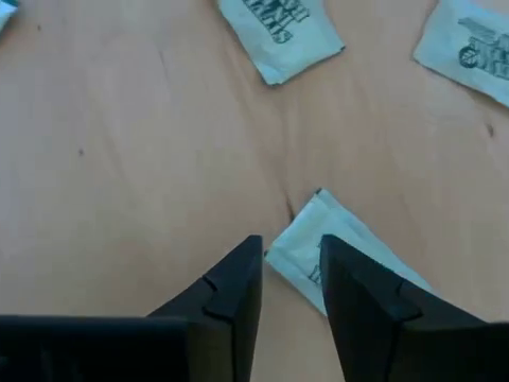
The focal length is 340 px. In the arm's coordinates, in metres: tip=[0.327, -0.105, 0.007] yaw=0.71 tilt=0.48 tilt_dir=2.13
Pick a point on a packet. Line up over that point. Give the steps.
Packet: at (480, 48)
Spot straight below the gripper: (284, 252)
Offset right in the picture ≈ 0.080 m
Offset up in the picture ≈ 0.080 m
Picture right, in the arm's axes = (cos(yaw), sin(yaw)) = (cos(0.71), sin(0.71)) = (0.758, 0.652)
Picture up, in the arm's axes = (-sin(yaw), cos(yaw)) = (-0.652, 0.758)
Move = offset right × picture right + offset up × picture up = 0.080 × (0.758, 0.652) + 0.080 × (-0.652, 0.758) = (0.008, 0.113) m
Goal = tip + move = (0.327, -0.105) + (0.008, 0.113) = (0.335, 0.008) m
Distance to move = √(0.008² + 0.113²) = 0.113 m
Lined up before the move (within 0.02 m)? 0.113 ≥ 0.02, so no
